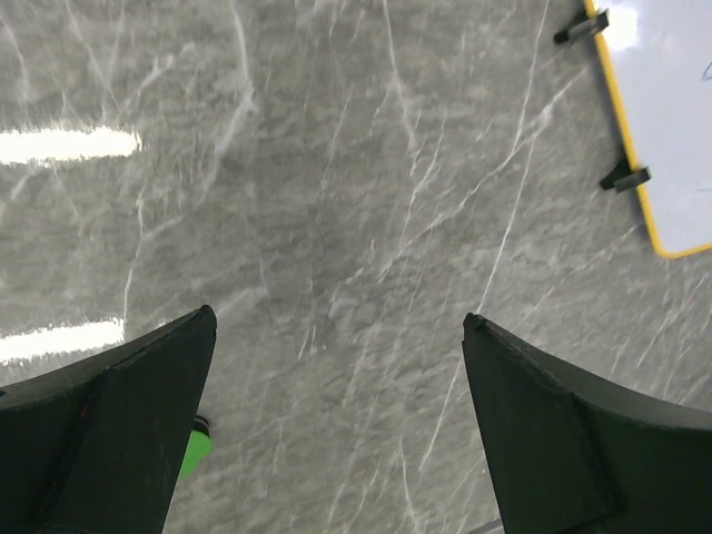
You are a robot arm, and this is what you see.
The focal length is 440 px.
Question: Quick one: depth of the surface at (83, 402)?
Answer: around 8.0 cm

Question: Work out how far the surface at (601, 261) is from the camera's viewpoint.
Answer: around 46.0 cm

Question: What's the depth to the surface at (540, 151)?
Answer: around 39.5 cm

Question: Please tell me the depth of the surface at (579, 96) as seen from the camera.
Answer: around 39.9 cm

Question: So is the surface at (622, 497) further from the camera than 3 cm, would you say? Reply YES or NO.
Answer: YES

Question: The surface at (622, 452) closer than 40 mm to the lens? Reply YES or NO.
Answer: NO

